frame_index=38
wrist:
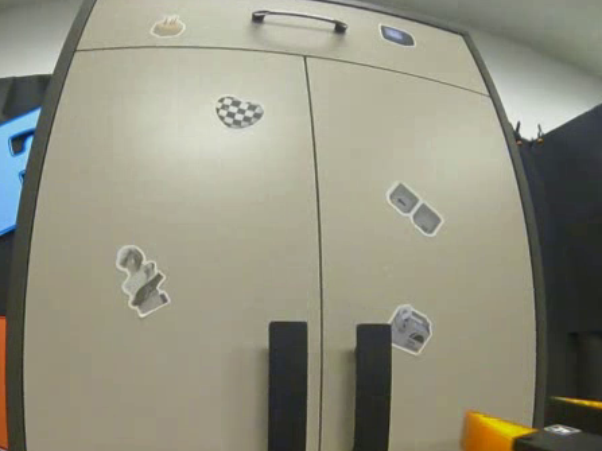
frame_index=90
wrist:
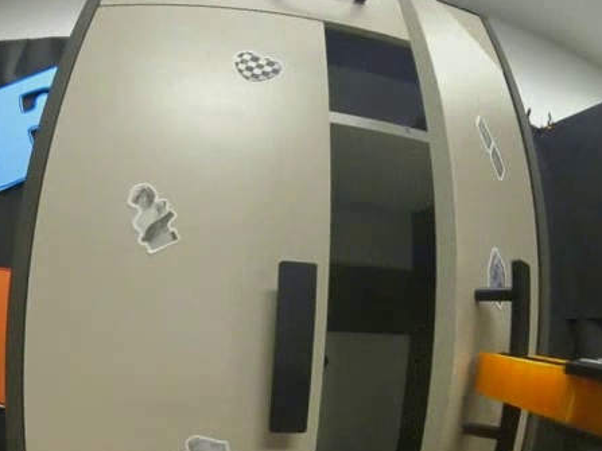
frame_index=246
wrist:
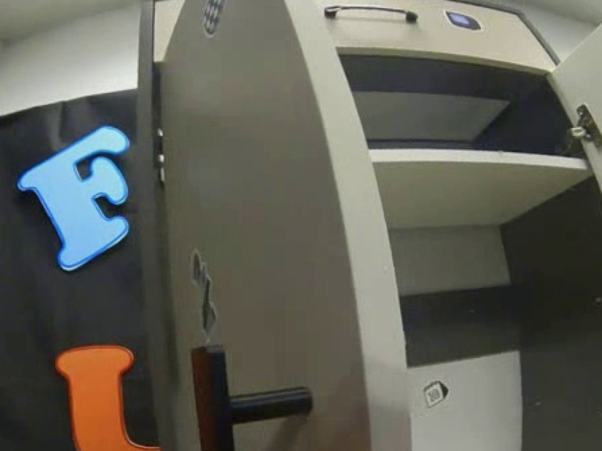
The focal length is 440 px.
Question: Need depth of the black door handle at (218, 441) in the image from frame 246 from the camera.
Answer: 10.4 cm

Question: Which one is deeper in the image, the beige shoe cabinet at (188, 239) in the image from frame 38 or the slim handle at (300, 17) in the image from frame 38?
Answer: the slim handle

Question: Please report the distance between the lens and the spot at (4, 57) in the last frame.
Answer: 153.5 cm

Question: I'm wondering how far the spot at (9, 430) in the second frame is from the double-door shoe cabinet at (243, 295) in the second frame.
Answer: 23.3 cm

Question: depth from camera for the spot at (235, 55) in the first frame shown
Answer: 43.3 cm

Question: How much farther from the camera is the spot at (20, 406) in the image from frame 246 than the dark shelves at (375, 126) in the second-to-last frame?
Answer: 11.9 cm

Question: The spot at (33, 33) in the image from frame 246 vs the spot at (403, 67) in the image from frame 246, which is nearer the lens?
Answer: the spot at (403, 67) in the image from frame 246

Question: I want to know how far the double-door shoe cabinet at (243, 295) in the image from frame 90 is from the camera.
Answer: 33.4 cm

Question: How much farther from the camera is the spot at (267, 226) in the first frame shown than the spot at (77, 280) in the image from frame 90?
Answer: 6.6 cm

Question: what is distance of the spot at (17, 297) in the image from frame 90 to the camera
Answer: 27.8 cm

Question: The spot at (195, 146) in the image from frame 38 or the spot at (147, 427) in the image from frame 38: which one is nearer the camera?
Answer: the spot at (147, 427) in the image from frame 38

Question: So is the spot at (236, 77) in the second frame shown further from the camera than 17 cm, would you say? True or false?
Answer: true

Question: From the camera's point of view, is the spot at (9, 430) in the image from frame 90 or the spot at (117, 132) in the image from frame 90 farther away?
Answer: the spot at (117, 132) in the image from frame 90

